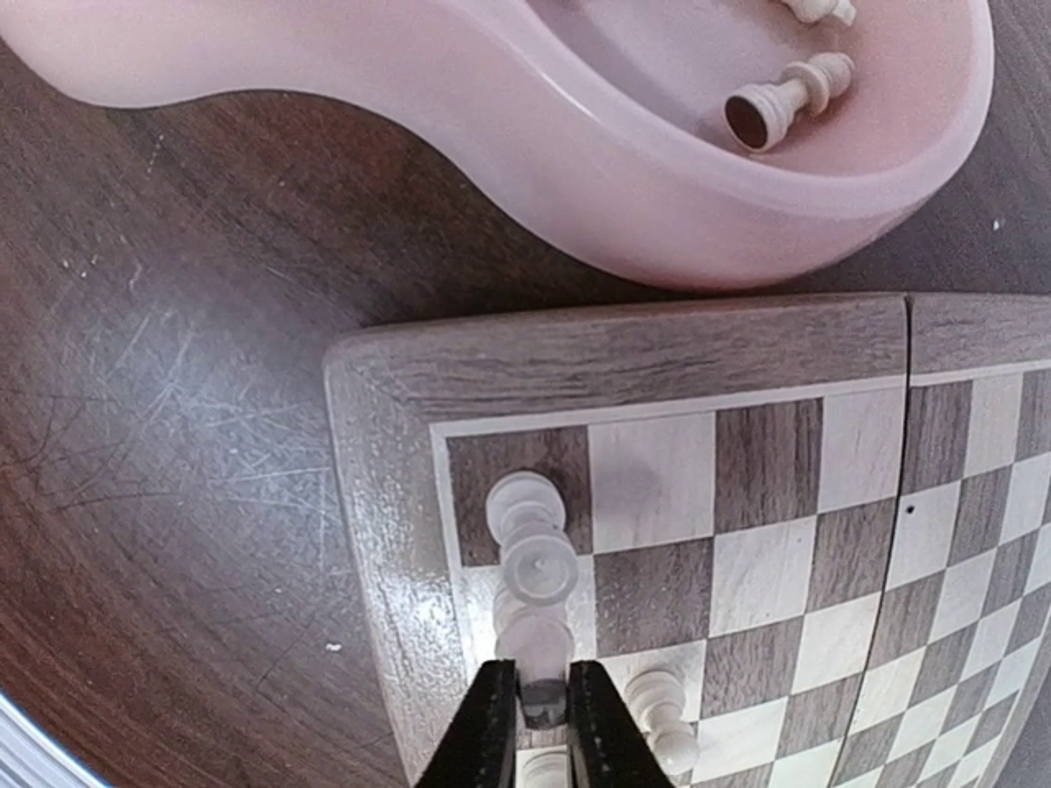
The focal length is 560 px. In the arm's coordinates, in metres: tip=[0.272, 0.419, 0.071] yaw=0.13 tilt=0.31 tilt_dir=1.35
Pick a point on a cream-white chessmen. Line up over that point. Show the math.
Cream-white chessmen: at (761, 110)
Spot straight below the gripper: (542, 687)
Gap right in the picture ≈ 0.056 m
Gap up in the picture ≈ 0.115 m
Picture right, in the arm's axes = (cos(yaw), sin(yaw)) = (cos(0.13), sin(0.13)) = (0.992, 0.130)
Picture up, in the arm's axes = (-sin(yaw), cos(yaw)) = (-0.130, 0.992)
Move = gap right * picture right + gap up * picture up = 0.056 * (0.992, 0.130) + 0.115 * (-0.130, 0.992) = (0.041, 0.121) m
New position = tip + move = (0.272, 0.419) + (0.041, 0.121) = (0.313, 0.540) m
Distance to move = sqrt(0.041^2 + 0.121^2) = 0.128 m
Lined up already (within 0.02 m)? 0.128 >= 0.02, so no
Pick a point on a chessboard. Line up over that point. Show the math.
Chessboard: at (808, 529)
Spot straight below the gripper: (542, 687)
Gap right in the picture ≈ 0.072 m
Gap up in the picture ≈ 0.013 m
Picture right, in the arm's axes = (cos(yaw), sin(yaw)) = (cos(0.13), sin(0.13)) = (0.992, 0.130)
Picture up, in the arm's axes = (-sin(yaw), cos(yaw)) = (-0.130, 0.992)
Move = gap right * picture right + gap up * picture up = 0.072 * (0.992, 0.130) + 0.013 * (-0.130, 0.992) = (0.070, 0.022) m
New position = tip + move = (0.272, 0.419) + (0.070, 0.022) = (0.342, 0.441) m
Distance to move = sqrt(0.070^2 + 0.022^2) = 0.073 m
Lined up already (within 0.02 m)? 0.073 >= 0.02, so no
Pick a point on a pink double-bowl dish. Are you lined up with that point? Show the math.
Pink double-bowl dish: at (578, 107)
Spot straight below the gripper: (542, 687)
Gap right in the picture ≈ 0.008 m
Gap up in the picture ≈ 0.101 m
Picture right, in the arm's axes = (cos(yaw), sin(yaw)) = (cos(0.13), sin(0.13)) = (0.992, 0.130)
Picture up, in the arm's axes = (-sin(yaw), cos(yaw)) = (-0.130, 0.992)
Move = gap right * picture right + gap up * picture up = 0.008 * (0.992, 0.130) + 0.101 * (-0.130, 0.992) = (-0.005, 0.101) m
New position = tip + move = (0.272, 0.419) + (-0.005, 0.101) = (0.267, 0.520) m
Distance to move = sqrt((-0.005)^2 + 0.101^2) = 0.101 m
Lined up (within 0.02 m)? 0.101 >= 0.02, so no
